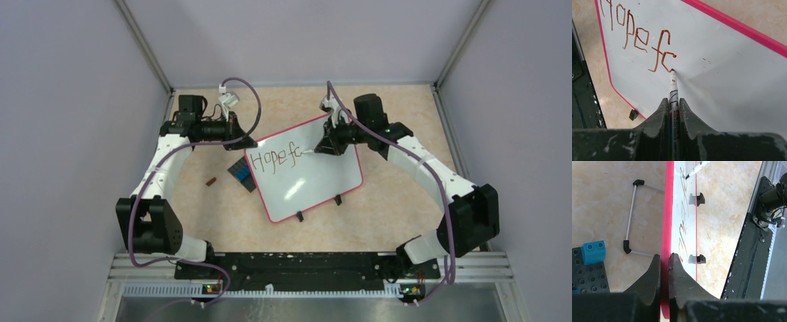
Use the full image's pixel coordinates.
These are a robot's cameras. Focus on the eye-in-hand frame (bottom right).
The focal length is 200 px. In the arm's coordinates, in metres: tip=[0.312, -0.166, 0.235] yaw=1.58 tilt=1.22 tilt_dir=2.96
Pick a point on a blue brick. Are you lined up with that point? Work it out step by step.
Blue brick: at (593, 251)
Where the gripper would land if it went straight down: (608, 279)
Offset right in the picture ≈ -0.033 m
Offset up in the picture ≈ 0.036 m
Picture right, in the arm's axes = (cos(yaw), sin(yaw)) = (cos(1.58), sin(1.58)) = (-0.009, 1.000)
Picture up, in the arm's axes = (-sin(yaw), cos(yaw)) = (-1.000, -0.009)
Move = offset right × picture right + offset up × picture up = -0.033 × (-0.009, 1.000) + 0.036 × (-1.000, -0.009) = (-0.036, -0.033) m
Goal = tip + move = (0.312, -0.166) + (-0.036, -0.033) = (0.276, -0.199) m
Distance to move = √((-0.036)² + (-0.033)²) = 0.049 m
Lined up (within 0.02 m)? 0.049 ≥ 0.02, so no
